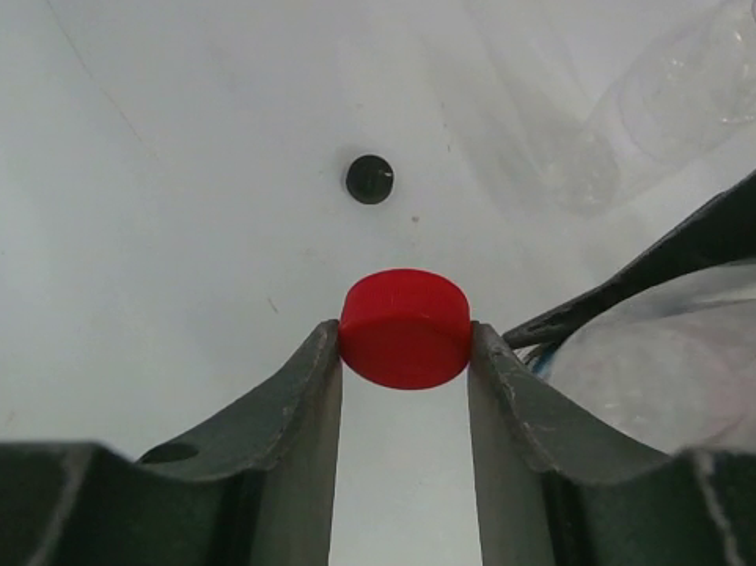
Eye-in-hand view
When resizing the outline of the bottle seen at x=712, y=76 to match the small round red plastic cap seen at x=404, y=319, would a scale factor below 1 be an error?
no

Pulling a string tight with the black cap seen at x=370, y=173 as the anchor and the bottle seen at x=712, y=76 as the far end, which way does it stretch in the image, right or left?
right

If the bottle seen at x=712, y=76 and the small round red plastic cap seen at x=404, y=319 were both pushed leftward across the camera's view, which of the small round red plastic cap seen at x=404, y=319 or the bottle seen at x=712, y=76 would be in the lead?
the small round red plastic cap

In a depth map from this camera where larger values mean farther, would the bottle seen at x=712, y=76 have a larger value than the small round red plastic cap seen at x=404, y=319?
yes

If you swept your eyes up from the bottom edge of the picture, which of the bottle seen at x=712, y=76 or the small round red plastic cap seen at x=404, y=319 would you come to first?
the small round red plastic cap

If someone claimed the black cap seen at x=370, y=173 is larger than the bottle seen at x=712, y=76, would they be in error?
yes

